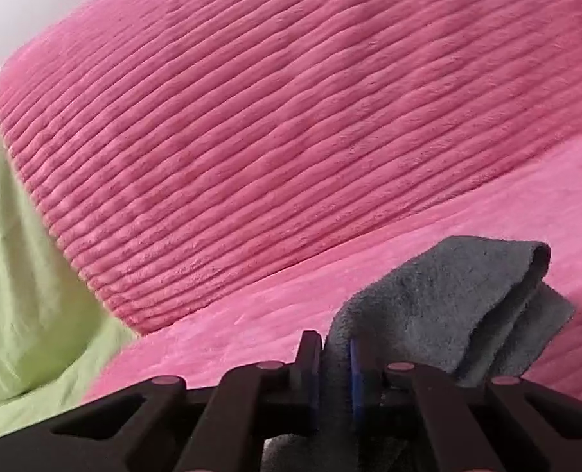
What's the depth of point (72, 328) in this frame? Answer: 68.6 cm
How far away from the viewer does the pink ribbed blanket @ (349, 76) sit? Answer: 47.3 cm
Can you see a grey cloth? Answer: yes
